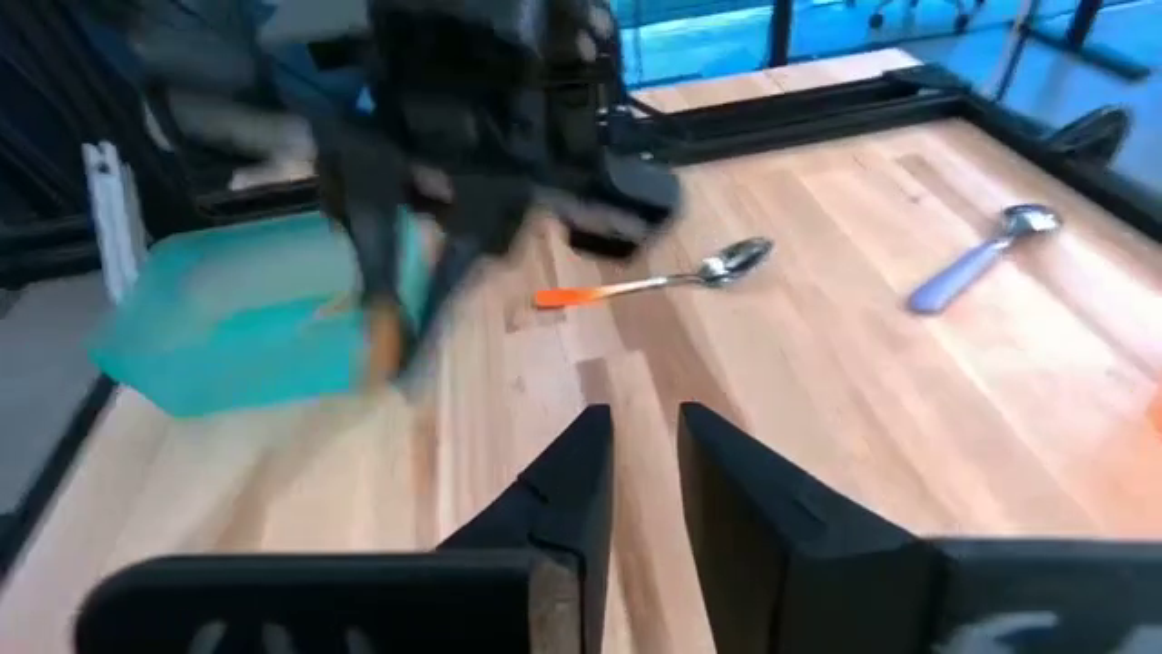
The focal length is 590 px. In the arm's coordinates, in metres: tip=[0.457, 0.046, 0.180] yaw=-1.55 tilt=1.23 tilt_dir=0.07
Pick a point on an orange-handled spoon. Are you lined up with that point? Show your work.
Orange-handled spoon: at (654, 280)
Where the gripper would land if it went straight down: below the picture
Error right in the picture ≈ 0.013 m
Error up in the picture ≈ 0.277 m
Picture right, in the arm's axes = (cos(yaw), sin(yaw)) = (cos(-1.55), sin(-1.55)) = (0.021, -1.000)
Picture up, in the arm's axes = (-sin(yaw), cos(yaw)) = (1.000, 0.021)
Move = error right × picture right + error up × picture up = 0.013 × (0.021, -1.000) + 0.277 × (1.000, 0.021) = (0.277, -0.007) m
Goal = tip + move = (0.457, 0.046) + (0.277, -0.007) = (0.734, 0.039) m
Distance to move = √(0.277² + (-0.007)²) = 0.277 m
Lined up (within 0.02 m)? 0.277 ≥ 0.02, so no
